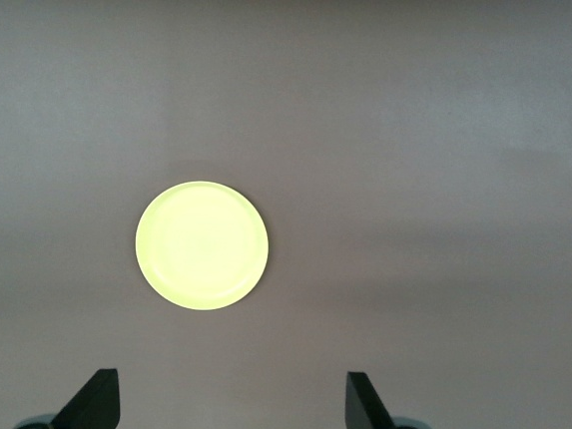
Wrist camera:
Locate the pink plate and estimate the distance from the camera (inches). No pink plate in this image.
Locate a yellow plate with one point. (202, 245)
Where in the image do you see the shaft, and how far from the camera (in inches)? No shaft in view.
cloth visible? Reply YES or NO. NO.
